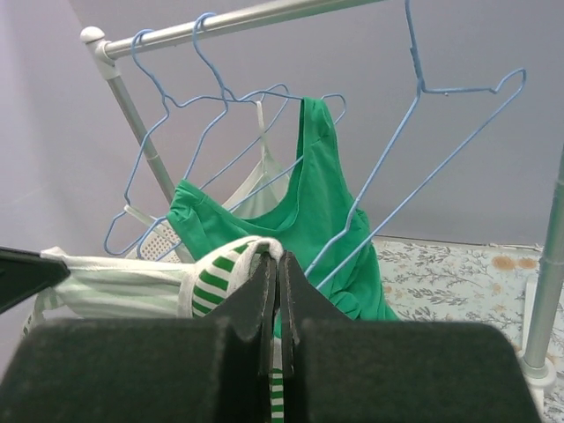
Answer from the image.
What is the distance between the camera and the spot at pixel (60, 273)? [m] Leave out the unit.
0.238
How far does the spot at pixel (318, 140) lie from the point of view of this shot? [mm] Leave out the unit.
535
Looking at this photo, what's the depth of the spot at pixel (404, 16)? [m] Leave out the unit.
0.551
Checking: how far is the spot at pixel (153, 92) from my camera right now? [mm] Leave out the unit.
861
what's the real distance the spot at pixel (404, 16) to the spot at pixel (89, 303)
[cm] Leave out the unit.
59.4
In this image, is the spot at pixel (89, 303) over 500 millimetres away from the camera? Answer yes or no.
No
